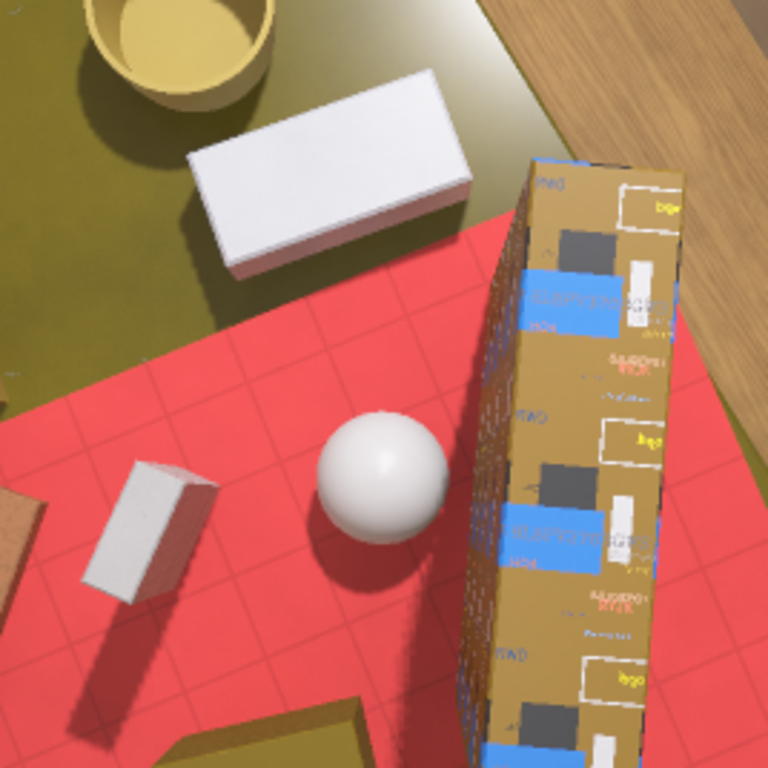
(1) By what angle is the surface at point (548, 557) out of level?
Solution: 0 deg
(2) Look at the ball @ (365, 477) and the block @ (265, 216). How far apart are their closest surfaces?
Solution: 5.9 centimetres
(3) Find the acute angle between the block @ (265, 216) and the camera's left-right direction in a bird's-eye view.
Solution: 20 deg
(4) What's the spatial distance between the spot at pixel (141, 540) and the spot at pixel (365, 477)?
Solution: 7.5 centimetres
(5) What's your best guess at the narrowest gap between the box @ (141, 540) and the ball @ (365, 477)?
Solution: 3.3 centimetres
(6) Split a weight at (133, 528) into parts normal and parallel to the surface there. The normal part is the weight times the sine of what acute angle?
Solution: 90 deg
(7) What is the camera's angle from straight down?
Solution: 5 deg
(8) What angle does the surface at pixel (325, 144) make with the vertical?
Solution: 90 deg
